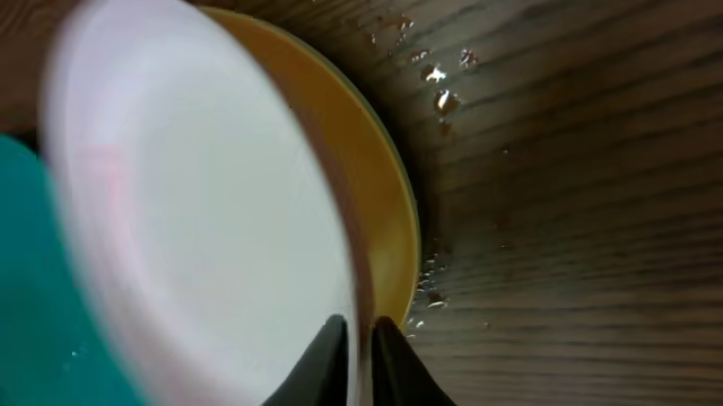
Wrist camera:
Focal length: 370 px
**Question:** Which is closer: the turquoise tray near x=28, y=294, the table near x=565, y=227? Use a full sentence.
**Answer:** Measured from the camera, the closer of the turquoise tray near x=28, y=294 and the table near x=565, y=227 is the table.

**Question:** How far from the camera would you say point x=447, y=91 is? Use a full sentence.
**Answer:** The camera's distance to point x=447, y=91 comes out to 140 mm.

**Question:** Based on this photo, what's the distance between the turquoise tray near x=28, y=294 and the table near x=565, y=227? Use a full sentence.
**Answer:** The distance of the turquoise tray near x=28, y=294 from the table near x=565, y=227 is about 395 mm.

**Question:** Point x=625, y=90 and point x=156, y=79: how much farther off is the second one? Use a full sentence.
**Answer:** How much farther point x=156, y=79 is than point x=625, y=90 from the camera: 27 mm.

